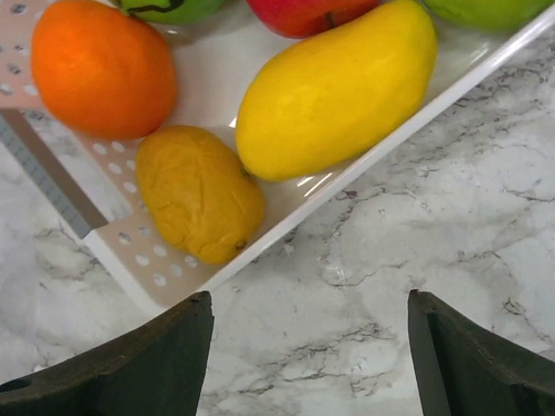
Is the pixel column number of the green striped fruit at pixel 161,0 higher than that of the image's centre column? Format: JSON

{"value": "no"}

From the wrist camera's view, if the gripper slides left, is it moving away from or toward the green striped fruit at pixel 161,0? Format: JSON

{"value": "toward"}

Stitching this image onto the left end of a panorama, would the orange fruit at pixel 101,63 sit nearer the stitch line than the far edge? Format: JSON

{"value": "no"}

Could a small leftward step, from the camera's view, help line the gripper up with the orange fruit at pixel 101,63? Format: JSON

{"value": "yes"}

